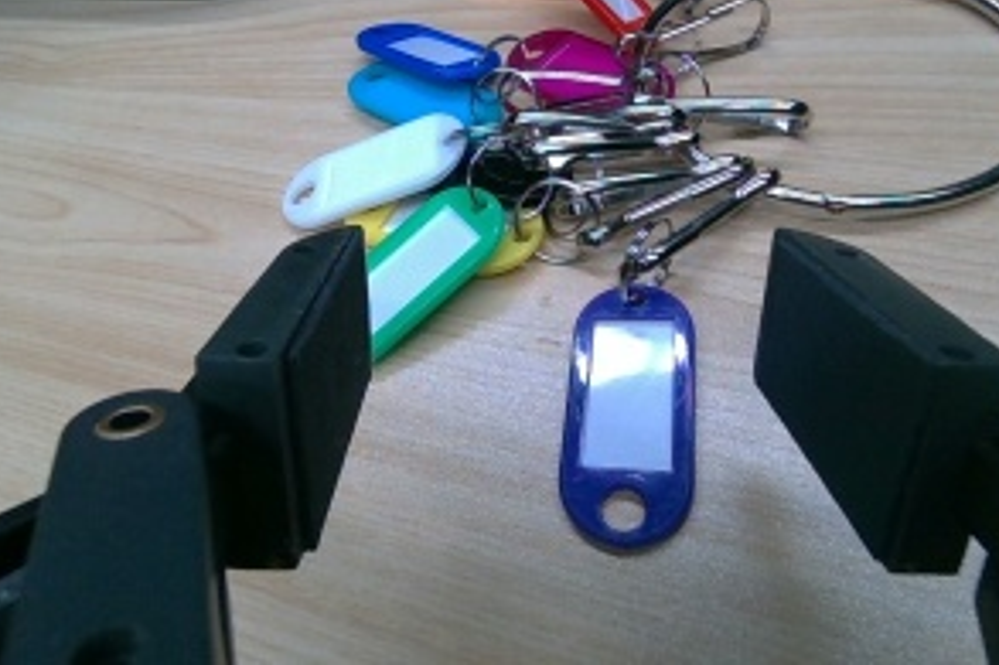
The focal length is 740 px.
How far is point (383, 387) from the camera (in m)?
0.14
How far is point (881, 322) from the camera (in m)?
0.07
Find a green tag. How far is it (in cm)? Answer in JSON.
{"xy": [427, 260], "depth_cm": 14.6}
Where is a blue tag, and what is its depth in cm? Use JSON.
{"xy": [629, 451], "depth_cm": 12.0}
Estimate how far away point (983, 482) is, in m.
0.07
